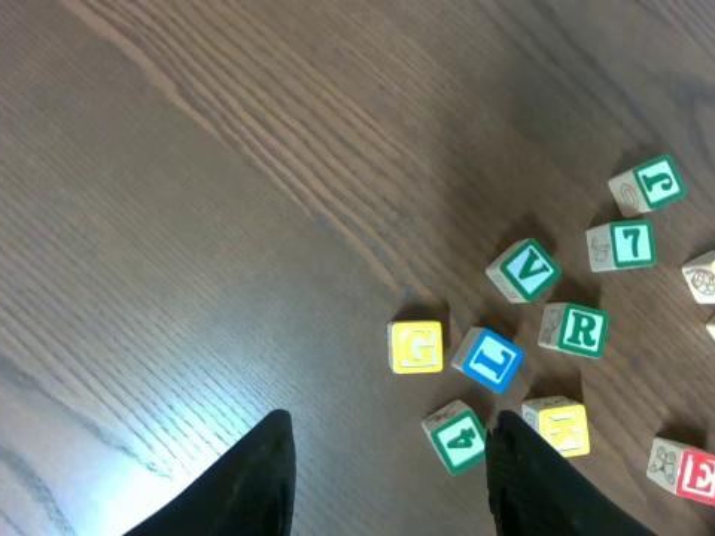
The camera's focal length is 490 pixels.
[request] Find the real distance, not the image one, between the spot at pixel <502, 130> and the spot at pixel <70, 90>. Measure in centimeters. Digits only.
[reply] 29.0
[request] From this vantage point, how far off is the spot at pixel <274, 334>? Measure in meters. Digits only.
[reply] 0.317
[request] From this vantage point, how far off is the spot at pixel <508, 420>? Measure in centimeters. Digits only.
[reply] 8.6
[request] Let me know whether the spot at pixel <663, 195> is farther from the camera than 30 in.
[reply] No.
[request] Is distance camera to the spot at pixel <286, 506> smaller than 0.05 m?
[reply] No.
